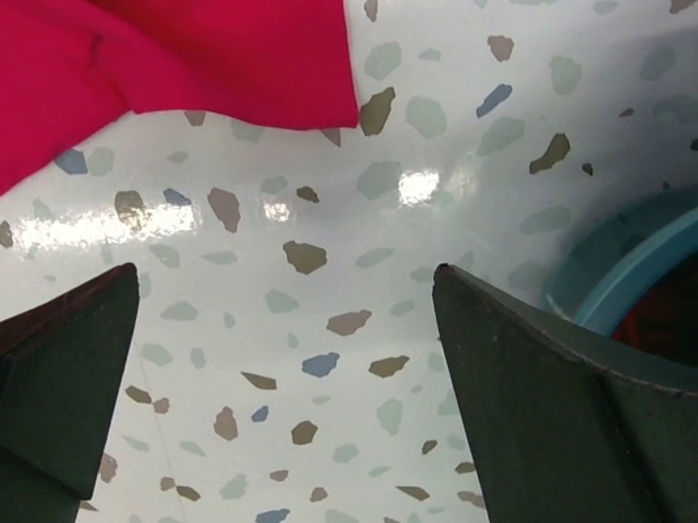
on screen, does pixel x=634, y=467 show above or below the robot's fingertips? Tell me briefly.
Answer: In the 2D image, pixel x=634, y=467 is below the robot's fingertips.
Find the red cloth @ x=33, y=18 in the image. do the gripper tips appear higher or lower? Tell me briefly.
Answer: In the image, the gripper tips appear lower than the red cloth @ x=33, y=18.
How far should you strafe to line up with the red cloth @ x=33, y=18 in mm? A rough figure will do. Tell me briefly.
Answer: That's 96 millimetres to the left.
